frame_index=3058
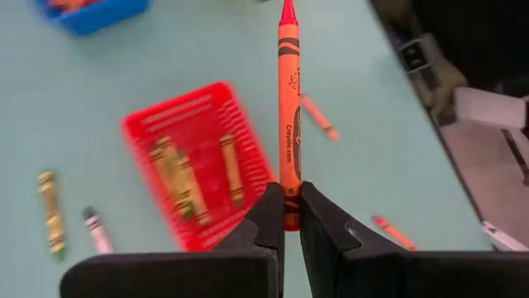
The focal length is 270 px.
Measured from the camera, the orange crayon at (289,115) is 102 mm away.
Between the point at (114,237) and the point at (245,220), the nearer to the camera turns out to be the point at (245,220).
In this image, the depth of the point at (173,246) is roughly 301 mm.
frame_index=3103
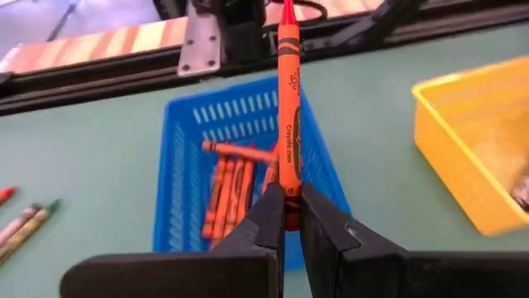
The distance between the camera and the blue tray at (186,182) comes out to 198 mm.
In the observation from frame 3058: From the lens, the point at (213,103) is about 298 mm away.
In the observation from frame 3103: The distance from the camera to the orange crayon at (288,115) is 101 mm.
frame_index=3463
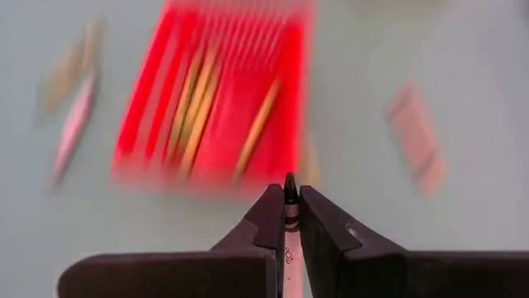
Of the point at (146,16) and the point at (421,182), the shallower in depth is the point at (421,182).
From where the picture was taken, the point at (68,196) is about 227 mm away.
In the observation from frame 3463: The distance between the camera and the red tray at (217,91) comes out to 263 mm.
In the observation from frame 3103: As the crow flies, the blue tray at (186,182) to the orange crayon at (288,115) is 123 mm.
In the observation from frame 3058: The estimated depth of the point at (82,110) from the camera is 286 mm.
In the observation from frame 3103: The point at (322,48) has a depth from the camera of 301 mm.
